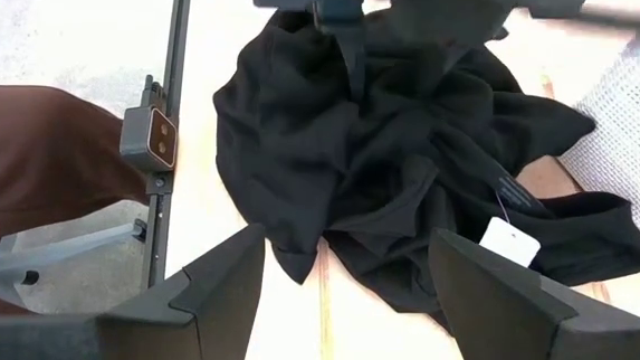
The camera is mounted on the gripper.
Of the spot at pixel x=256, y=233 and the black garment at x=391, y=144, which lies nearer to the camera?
the spot at pixel x=256, y=233

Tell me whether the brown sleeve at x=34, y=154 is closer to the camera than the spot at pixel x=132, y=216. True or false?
true

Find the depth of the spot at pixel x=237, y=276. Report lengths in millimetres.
77 mm

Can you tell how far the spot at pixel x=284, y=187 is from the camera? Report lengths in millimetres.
281 mm

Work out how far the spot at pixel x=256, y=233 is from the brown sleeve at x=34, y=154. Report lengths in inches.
25.5 in

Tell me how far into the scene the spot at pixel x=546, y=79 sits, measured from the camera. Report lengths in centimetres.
36.4 cm

